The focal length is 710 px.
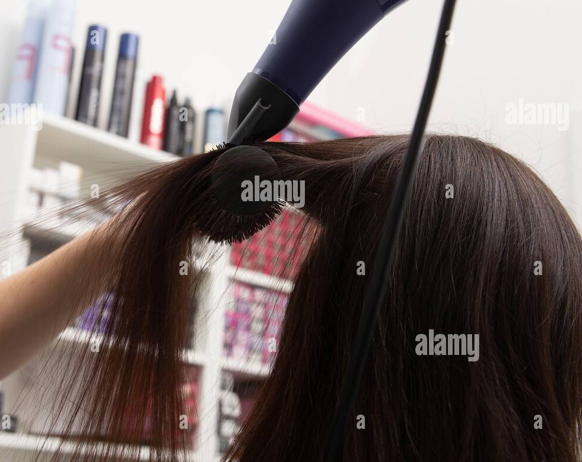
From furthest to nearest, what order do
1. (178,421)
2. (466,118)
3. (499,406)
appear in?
(466,118) → (178,421) → (499,406)

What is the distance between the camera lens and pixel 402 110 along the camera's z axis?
231cm

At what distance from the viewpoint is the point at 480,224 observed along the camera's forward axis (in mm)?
511

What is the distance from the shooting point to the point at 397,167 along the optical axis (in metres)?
0.52

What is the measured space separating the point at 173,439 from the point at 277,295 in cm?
17

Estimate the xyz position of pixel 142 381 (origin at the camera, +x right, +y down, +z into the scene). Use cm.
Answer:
(-11, 12, 54)

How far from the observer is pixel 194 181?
54 cm

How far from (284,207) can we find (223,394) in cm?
127

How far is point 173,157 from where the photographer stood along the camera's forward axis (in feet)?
5.84

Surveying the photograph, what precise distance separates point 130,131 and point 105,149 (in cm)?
28

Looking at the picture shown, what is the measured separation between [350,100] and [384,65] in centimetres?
17

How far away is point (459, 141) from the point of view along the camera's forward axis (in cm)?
55

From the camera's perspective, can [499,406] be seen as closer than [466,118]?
Yes

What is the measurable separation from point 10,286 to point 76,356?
0.31ft

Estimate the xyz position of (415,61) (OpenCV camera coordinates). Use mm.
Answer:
(404, -553, 2307)

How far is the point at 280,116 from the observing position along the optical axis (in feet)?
1.74

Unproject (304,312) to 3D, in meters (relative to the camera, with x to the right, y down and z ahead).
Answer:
(0.01, 0.06, 0.53)

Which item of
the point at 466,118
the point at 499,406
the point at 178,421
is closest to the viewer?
the point at 499,406

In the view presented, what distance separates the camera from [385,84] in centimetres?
237

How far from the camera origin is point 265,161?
52 cm

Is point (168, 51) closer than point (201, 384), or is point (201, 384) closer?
point (201, 384)

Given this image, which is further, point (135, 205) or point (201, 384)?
point (201, 384)

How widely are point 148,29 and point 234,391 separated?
105 cm
